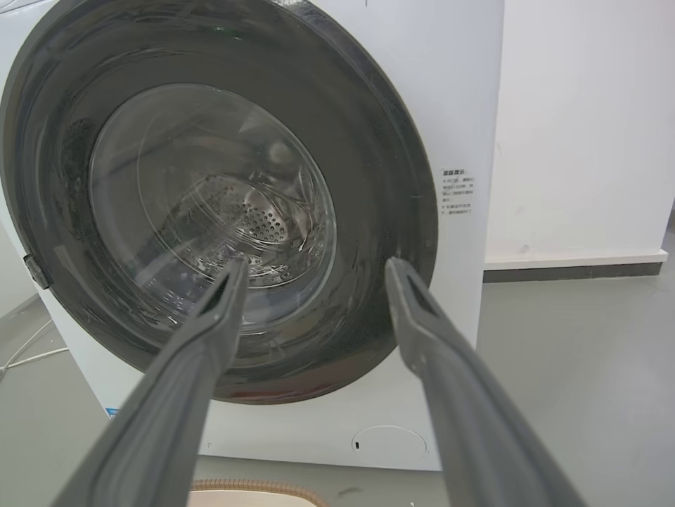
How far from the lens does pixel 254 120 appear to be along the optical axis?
13.77 inches

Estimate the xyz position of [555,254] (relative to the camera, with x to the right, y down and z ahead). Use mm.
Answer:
(593, 3, 987)

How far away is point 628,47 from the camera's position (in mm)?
750

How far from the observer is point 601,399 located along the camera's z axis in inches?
26.75

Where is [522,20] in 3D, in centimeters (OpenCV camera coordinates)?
(39.1, -49.5, 74.5)

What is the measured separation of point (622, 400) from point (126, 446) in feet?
2.870

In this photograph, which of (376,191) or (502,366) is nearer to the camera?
(376,191)

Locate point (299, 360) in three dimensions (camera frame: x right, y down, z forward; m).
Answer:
(-0.049, 0.134, 0.434)

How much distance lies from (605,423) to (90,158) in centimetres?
90.2

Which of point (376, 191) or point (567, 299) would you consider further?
point (567, 299)

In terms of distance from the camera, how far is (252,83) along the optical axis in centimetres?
30.5

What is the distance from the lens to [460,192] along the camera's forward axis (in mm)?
348

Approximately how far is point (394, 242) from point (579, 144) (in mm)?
772

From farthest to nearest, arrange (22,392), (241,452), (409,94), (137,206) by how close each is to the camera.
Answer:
(22,392)
(241,452)
(137,206)
(409,94)

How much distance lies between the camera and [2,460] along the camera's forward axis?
25.86 inches

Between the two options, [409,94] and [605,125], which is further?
[605,125]

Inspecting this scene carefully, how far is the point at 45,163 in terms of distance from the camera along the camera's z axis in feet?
1.169

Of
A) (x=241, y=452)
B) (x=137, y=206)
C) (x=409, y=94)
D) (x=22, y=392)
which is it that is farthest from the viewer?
(x=22, y=392)

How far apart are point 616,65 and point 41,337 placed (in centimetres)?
174.1

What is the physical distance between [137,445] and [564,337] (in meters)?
0.972

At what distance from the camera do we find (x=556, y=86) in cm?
79.6

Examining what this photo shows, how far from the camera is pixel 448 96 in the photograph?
0.311 meters

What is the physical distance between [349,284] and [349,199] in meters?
0.096
